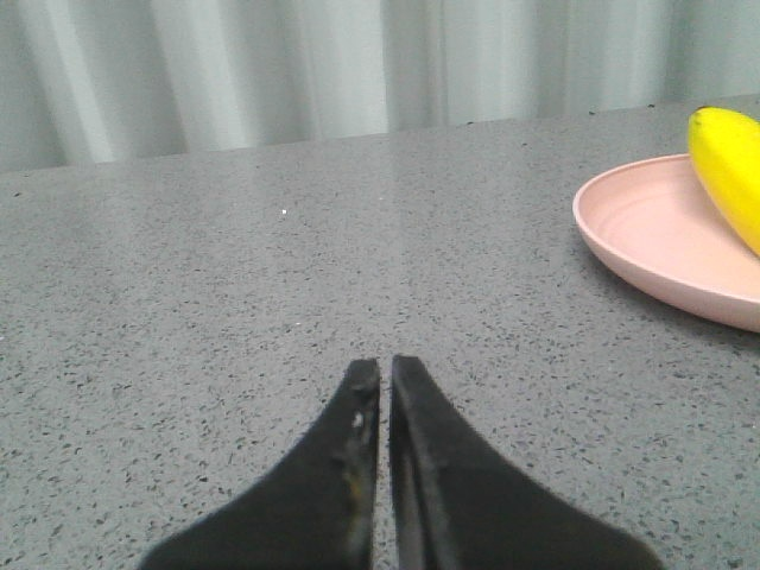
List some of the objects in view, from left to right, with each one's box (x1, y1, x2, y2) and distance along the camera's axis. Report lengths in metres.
pink plate: [572, 154, 760, 332]; 0.343 m
yellow banana: [688, 107, 760, 255]; 0.308 m

